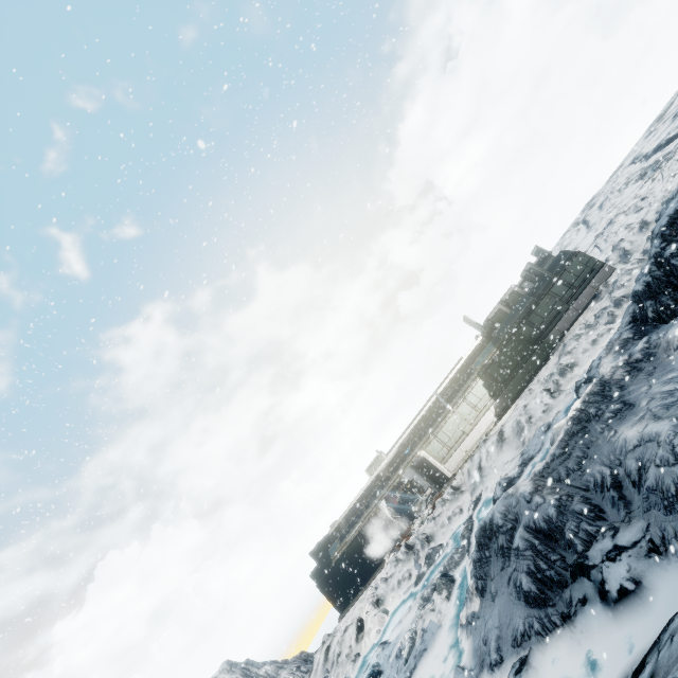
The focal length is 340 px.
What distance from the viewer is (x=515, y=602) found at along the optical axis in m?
8.70

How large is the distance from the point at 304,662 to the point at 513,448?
21.2 metres

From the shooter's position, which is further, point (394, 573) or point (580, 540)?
point (394, 573)

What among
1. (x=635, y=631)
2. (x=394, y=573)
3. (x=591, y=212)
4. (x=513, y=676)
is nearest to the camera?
(x=635, y=631)

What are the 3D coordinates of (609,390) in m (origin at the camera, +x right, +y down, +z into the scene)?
(8.23, 1.56, 10.31)

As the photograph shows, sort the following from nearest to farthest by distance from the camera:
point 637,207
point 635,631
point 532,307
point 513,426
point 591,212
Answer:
1. point 635,631
2. point 513,426
3. point 532,307
4. point 637,207
5. point 591,212

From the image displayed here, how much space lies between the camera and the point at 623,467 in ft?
26.5

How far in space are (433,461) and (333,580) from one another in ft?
41.4

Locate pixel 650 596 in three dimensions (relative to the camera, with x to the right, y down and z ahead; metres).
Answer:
(5.59, 4.62, 6.07)

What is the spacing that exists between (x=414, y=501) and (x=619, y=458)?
28384mm

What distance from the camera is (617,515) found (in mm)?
7621

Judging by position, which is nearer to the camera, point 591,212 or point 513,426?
point 513,426

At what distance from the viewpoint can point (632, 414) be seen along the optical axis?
8883mm

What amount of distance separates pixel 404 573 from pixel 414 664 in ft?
29.1

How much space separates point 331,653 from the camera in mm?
21812

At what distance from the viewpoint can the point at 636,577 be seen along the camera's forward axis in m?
6.40

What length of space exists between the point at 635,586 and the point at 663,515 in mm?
1437

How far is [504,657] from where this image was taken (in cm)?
816

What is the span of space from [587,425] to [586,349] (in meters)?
11.7

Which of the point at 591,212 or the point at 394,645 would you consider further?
the point at 591,212

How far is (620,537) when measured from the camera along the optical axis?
7.10 metres

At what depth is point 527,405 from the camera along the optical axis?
20062 mm

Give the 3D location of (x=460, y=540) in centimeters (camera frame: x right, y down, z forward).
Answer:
(638, 1061, 1783)
